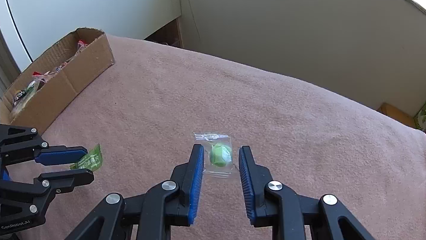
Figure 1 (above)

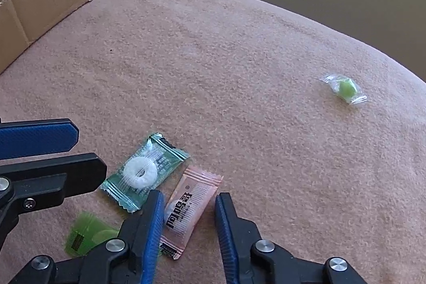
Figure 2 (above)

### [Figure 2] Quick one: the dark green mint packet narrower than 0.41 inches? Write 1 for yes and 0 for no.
0

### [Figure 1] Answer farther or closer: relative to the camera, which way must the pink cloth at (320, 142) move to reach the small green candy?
closer

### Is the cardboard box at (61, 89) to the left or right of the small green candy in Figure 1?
left

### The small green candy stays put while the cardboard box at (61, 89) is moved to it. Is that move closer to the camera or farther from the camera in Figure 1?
closer

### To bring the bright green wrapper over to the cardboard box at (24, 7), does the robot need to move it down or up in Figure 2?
up

